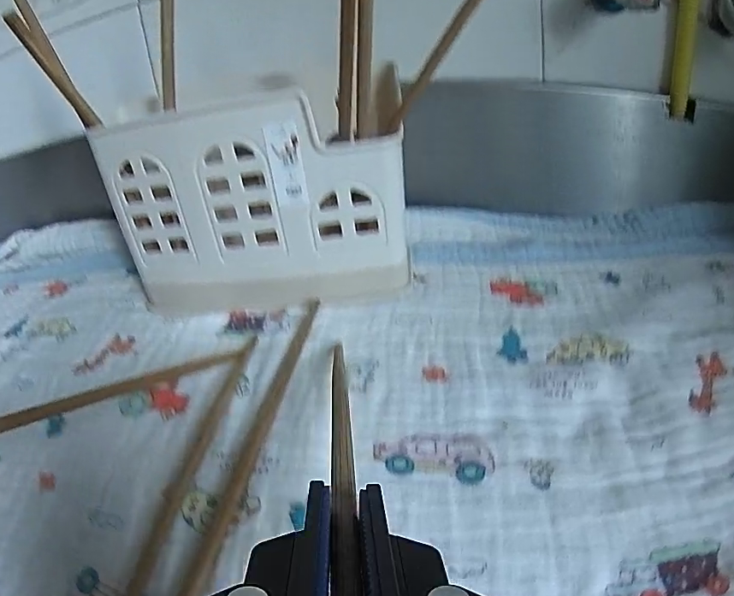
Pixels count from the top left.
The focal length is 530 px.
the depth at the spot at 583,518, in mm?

195 mm

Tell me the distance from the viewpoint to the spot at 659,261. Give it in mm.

359 mm

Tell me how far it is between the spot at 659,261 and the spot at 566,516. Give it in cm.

24.5 cm

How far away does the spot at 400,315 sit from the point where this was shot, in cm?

32.5 cm

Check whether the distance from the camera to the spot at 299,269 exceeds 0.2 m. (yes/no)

yes

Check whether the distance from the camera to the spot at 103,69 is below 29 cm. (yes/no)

no

